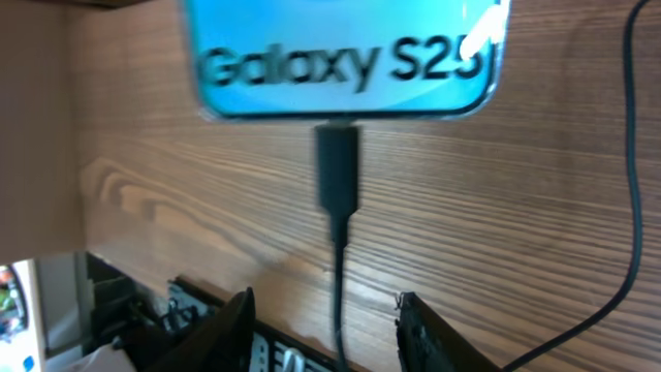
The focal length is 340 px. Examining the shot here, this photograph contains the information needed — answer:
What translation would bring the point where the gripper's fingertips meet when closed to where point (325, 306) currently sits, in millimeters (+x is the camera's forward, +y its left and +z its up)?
(300, 1, -108)

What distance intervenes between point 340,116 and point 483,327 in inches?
11.44

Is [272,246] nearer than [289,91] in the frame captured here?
No

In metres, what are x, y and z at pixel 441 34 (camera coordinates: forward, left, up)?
(0.069, -0.024, 0.031)

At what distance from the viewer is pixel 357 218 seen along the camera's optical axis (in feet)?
1.157

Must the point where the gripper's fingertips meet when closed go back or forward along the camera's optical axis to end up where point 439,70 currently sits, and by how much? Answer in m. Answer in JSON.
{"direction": "back", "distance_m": 0.023}

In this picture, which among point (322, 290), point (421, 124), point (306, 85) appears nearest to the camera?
point (306, 85)

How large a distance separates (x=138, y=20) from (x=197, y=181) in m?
0.289

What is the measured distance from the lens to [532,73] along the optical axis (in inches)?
9.81

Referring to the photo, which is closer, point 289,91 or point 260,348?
point 289,91

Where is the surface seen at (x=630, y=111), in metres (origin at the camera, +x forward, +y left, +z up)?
(0.221, -0.202, 0.049)

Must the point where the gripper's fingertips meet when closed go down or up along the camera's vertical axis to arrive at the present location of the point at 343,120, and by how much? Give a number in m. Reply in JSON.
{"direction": "up", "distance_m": 0.050}

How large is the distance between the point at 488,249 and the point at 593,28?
177mm

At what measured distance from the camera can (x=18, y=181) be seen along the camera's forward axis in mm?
697

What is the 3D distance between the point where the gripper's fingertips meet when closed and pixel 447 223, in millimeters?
232

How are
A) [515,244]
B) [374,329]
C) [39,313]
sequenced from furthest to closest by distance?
[39,313] > [374,329] > [515,244]

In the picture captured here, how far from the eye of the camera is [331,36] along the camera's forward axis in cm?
7.3

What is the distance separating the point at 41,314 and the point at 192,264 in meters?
1.885

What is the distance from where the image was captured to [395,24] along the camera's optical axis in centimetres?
7.0

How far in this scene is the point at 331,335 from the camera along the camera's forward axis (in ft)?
1.297

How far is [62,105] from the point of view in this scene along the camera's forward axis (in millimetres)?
735

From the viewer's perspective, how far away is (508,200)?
269 millimetres

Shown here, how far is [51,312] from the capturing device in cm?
181.5

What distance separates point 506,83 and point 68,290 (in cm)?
236.3

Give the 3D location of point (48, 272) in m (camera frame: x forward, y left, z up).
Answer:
(1.778, 1.498, -0.469)

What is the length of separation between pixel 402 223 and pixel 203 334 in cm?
27.5

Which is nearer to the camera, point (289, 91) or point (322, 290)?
point (289, 91)
